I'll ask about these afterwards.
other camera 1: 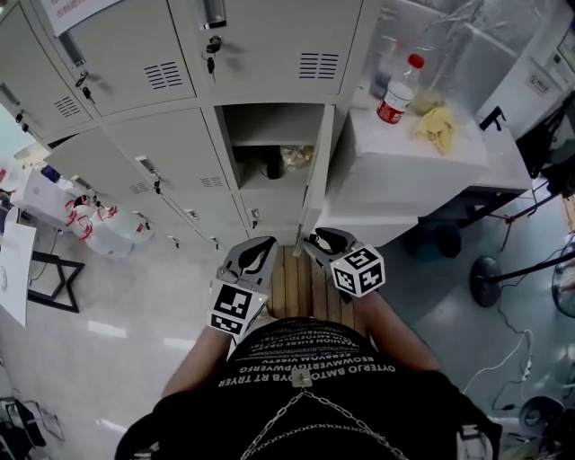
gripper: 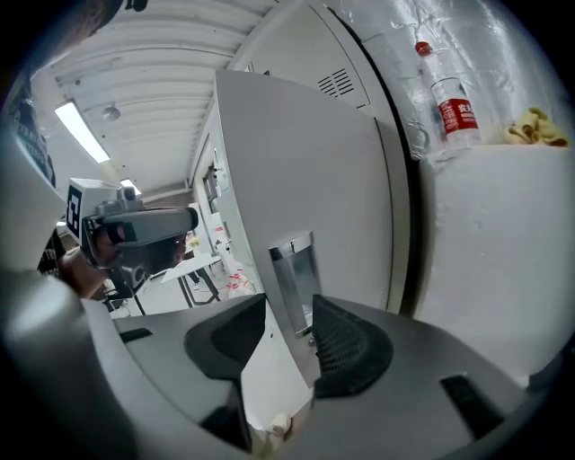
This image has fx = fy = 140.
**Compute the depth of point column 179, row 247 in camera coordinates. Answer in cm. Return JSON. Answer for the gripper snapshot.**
{"result_cm": 15}

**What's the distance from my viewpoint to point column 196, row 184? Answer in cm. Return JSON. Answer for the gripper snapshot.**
{"result_cm": 345}

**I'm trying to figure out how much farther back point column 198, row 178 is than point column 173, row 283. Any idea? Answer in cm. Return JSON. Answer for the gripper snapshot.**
{"result_cm": 181}

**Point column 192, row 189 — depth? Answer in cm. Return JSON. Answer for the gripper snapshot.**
{"result_cm": 387}

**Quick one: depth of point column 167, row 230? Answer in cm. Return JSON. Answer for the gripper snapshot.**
{"result_cm": 11}

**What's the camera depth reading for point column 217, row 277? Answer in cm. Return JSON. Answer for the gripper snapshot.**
{"result_cm": 280}

